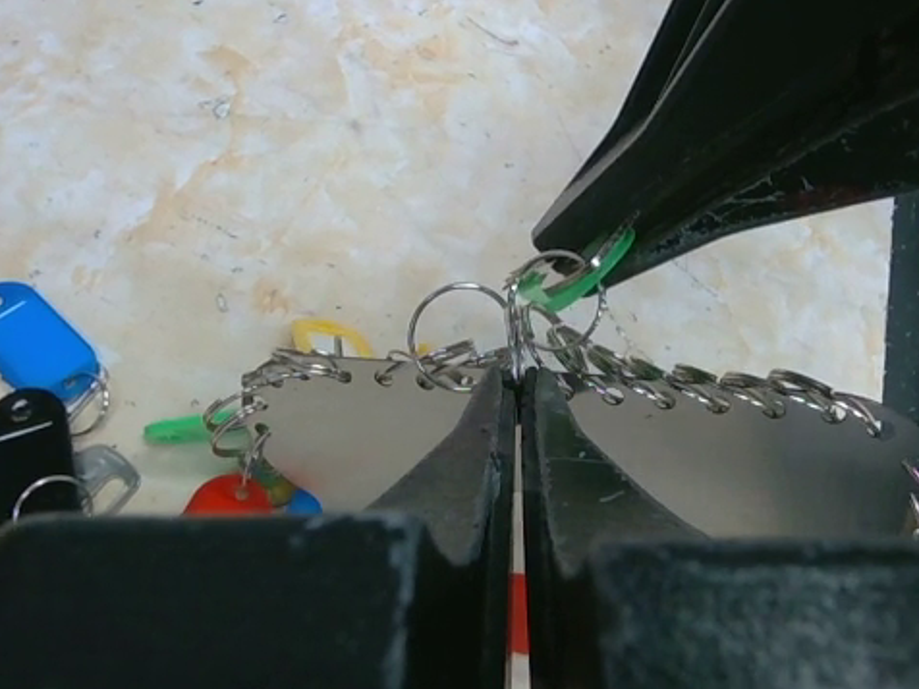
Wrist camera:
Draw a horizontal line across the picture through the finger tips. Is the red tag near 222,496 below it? yes
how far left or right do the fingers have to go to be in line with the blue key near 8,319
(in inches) left 6.0
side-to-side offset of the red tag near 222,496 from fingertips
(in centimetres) left 7.9
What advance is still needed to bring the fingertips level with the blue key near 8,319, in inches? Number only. 2.1
